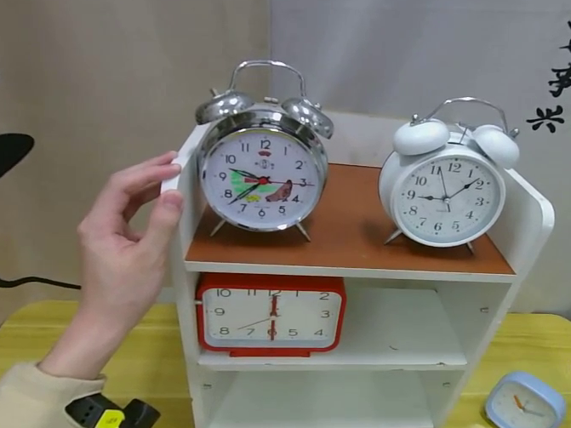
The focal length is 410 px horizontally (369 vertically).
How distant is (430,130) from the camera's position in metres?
0.329

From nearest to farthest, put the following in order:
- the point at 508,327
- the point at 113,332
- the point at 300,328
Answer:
1. the point at 113,332
2. the point at 300,328
3. the point at 508,327

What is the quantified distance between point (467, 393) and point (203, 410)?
1.365ft

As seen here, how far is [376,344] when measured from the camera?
45.6 centimetres

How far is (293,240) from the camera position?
37.7 centimetres

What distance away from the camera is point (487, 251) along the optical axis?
1.247 ft

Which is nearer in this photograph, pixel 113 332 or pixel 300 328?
pixel 113 332

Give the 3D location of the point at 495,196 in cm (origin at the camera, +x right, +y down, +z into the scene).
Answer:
(18.9, -1.8, 34.6)

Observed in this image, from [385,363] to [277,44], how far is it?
416 millimetres

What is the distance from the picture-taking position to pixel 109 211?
30.4cm

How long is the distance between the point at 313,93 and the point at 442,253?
0.273 meters

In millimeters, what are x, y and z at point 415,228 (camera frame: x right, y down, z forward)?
(121, 14, 367)

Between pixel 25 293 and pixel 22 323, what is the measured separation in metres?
0.054

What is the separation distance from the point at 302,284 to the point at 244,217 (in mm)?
93

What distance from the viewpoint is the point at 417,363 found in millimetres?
427

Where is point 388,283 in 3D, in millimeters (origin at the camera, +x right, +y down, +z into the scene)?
(143, 108, 550)

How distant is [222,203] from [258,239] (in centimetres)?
4.9

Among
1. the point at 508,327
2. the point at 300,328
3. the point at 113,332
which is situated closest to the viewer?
the point at 113,332

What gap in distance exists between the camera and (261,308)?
1.366ft

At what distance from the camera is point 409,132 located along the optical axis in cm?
33.5

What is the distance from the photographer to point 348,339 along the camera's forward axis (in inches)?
18.30
